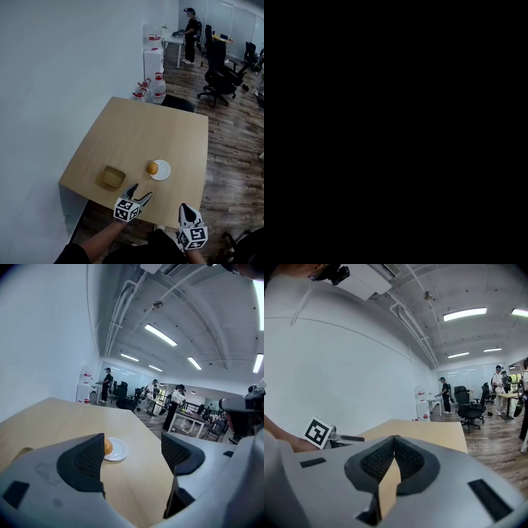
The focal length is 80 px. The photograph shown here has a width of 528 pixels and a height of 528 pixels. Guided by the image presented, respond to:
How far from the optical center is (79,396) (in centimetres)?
167.4

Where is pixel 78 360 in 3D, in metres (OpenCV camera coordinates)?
(-1.042, -0.691, 1.276)

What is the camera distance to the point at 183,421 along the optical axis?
3.403 m

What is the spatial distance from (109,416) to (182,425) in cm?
331.8

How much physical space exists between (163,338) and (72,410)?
8.938ft

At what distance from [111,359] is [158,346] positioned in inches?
120.65

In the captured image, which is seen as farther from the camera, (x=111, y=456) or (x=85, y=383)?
(x=85, y=383)

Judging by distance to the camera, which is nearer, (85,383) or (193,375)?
(85,383)

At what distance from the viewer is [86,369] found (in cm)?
164.2

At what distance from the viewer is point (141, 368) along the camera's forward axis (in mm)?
5507

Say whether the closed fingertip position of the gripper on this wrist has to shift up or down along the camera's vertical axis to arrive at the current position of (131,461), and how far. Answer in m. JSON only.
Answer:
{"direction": "down", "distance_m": 0.229}

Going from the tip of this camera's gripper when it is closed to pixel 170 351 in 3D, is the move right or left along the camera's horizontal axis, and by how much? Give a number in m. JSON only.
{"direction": "right", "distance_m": 2.064}

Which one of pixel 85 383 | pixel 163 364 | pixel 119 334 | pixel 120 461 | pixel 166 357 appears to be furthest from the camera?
pixel 163 364

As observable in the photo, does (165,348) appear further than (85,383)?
Yes

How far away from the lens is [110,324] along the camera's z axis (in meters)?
1.713

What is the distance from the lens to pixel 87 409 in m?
0.690

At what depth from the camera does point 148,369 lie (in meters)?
5.623

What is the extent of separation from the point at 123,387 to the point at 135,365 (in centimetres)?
351.4

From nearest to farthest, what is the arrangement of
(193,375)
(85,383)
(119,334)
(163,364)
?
(85,383)
(119,334)
(193,375)
(163,364)

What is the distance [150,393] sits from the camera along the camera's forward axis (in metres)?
3.459

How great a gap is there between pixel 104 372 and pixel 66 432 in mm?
5162

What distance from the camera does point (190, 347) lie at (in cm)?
265.8

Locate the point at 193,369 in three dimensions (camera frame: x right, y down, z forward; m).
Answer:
(3.818, -1.635, 4.011)

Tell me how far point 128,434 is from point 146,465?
244mm

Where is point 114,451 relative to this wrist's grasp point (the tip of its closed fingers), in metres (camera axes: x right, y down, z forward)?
(-0.087, 0.192, 0.189)

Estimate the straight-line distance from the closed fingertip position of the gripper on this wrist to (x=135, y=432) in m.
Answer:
0.471

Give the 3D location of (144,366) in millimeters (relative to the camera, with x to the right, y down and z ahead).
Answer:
(931, -2158, 5519)
